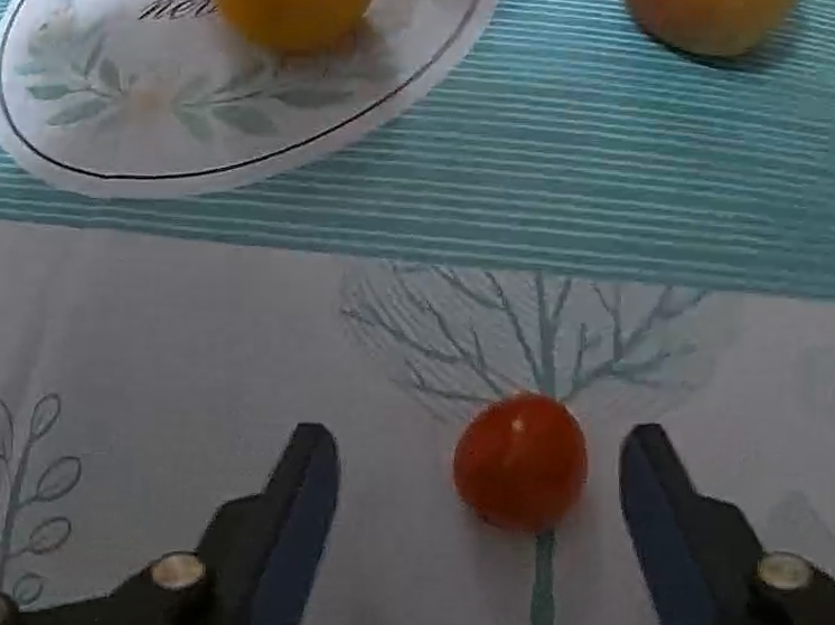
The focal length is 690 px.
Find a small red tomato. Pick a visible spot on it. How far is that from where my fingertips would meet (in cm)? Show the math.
Where the fingertips would meet: at (483, 450), depth ≈ 12.9 cm
Small red tomato: at (521, 462), depth ≈ 12.5 cm
Ahead = object depth − fingertip depth = 12.5 − 12.9 = -0.4 cm
Right of the fingertips ≈ 0.7 cm
Down from the fingertips ≈ 0.1 cm
Distance = √(ahead² + right² + down²) = √((-0.4)² + 0.7² + 0.1²) = 0.8 cm
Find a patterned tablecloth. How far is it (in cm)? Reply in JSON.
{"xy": [588, 186], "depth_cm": 18.0}
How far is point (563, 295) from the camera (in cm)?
16.5
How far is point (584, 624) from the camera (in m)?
0.128
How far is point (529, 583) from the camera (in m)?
0.132
